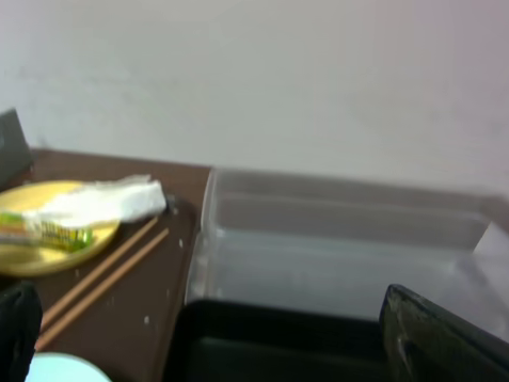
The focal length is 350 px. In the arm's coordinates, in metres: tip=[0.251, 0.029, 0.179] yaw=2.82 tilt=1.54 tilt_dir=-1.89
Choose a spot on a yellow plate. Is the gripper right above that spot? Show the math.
Yellow plate: at (15, 260)
Going straight down, the gripper lands: below the picture
Offset right in the picture ≈ -0.211 m
Offset up in the picture ≈ 0.233 m
Picture right, in the arm's axes = (cos(yaw), sin(yaw)) = (cos(2.82), sin(2.82)) = (-0.949, 0.316)
Picture up, in the arm's axes = (-sin(yaw), cos(yaw)) = (-0.316, -0.949)
Move = offset right × picture right + offset up × picture up = -0.211 × (-0.949, 0.316) + 0.233 × (-0.316, -0.949) = (0.127, -0.288) m
Goal = tip + move = (0.251, 0.029) + (0.127, -0.288) = (0.378, -0.259) m
Length of the move = √(0.127² + (-0.288)²) = 0.315 m
Lined up (within 0.02 m)? 0.315 ≥ 0.02, so no
